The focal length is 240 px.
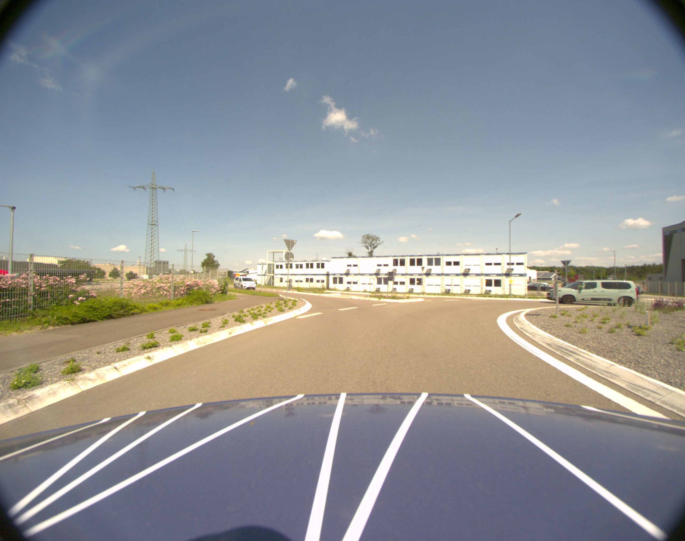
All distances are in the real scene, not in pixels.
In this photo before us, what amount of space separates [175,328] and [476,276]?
111 feet

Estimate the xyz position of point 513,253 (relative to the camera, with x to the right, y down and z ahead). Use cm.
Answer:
(2167, -253, 3065)

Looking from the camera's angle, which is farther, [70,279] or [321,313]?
[321,313]

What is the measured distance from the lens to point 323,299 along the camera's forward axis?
19435 mm

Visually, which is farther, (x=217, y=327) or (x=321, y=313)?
(x=321, y=313)

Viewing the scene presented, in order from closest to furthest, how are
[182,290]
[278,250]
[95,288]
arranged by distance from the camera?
[95,288], [182,290], [278,250]

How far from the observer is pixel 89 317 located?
7284 millimetres

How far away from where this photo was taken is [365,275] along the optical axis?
37.8 meters

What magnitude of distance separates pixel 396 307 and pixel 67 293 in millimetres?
12973

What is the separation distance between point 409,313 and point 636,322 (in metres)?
6.83

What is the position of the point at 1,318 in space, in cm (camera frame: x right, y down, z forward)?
(-859, 112, 603)

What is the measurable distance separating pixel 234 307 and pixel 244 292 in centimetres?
1274

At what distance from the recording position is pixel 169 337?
6.35 metres

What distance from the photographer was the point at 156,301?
11196 millimetres

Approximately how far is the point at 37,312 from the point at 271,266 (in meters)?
54.0

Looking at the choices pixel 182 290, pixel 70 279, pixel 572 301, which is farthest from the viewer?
pixel 572 301

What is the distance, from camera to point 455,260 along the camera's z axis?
33202 mm

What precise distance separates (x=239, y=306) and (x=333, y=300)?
7.21 metres

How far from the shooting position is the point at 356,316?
10.1 meters

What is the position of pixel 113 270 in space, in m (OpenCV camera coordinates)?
(-8.36, -0.11, 8.73)

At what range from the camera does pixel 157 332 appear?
6.83 meters

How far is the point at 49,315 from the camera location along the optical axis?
6861mm

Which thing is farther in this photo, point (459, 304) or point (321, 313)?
point (459, 304)
